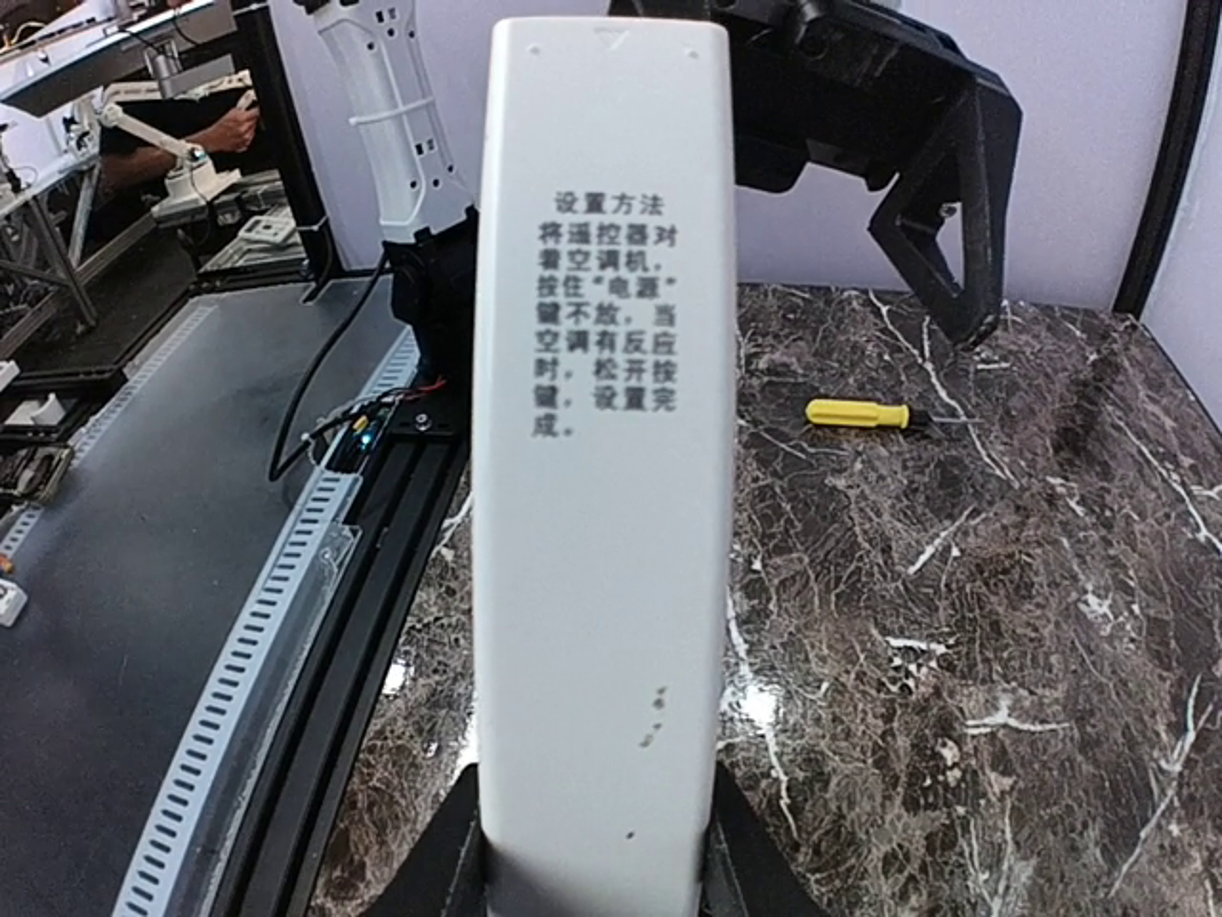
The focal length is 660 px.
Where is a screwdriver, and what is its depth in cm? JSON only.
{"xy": [825, 411], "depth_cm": 48.5}
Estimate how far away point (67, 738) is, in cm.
33.4
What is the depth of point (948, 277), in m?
0.16
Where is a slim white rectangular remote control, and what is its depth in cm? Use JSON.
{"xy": [604, 325], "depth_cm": 6.7}
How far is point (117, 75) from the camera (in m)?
0.64
